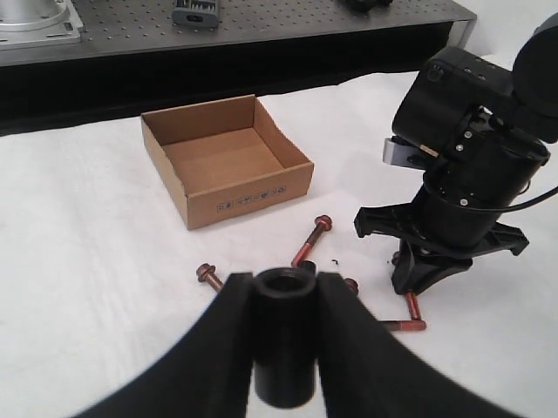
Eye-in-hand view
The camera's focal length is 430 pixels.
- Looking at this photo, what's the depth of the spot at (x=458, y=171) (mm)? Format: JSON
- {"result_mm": 307}
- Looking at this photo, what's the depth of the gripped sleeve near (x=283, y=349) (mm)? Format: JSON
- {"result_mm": 104}
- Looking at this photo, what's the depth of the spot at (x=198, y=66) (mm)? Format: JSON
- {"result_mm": 611}
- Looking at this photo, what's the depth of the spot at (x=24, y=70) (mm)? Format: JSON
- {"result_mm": 510}
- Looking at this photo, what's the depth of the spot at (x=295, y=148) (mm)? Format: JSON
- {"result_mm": 497}
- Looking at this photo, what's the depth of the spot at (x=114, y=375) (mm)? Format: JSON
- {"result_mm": 336}
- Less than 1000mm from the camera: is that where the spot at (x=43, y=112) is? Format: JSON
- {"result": true}
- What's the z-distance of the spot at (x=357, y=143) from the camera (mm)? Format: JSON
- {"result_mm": 602}
